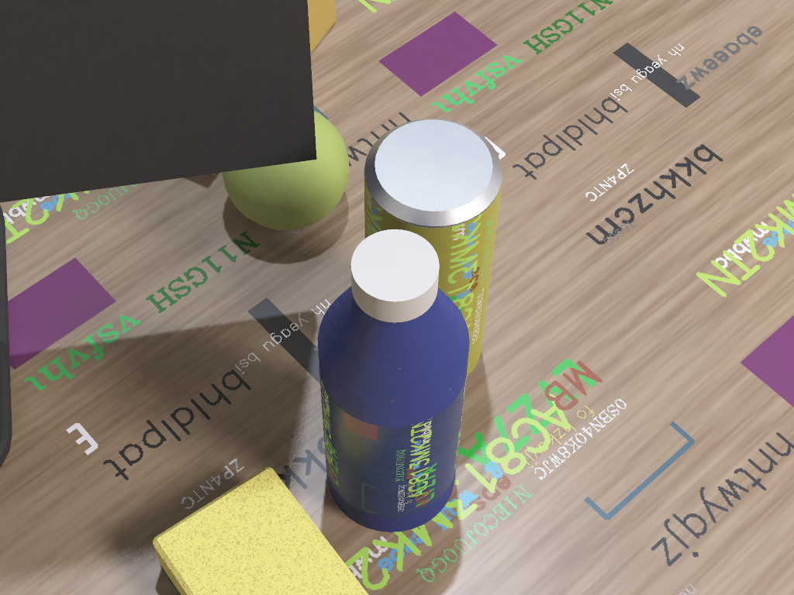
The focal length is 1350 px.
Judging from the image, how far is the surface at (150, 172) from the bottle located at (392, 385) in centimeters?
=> ~14.9 cm
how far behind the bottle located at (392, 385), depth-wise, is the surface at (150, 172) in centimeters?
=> ~7.5 cm
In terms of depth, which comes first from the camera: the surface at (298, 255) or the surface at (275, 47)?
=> the surface at (275, 47)
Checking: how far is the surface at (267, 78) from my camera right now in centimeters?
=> ~52.0 cm
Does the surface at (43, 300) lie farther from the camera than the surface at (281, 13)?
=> yes
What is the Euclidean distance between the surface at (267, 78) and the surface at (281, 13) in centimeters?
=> ~3.4 cm
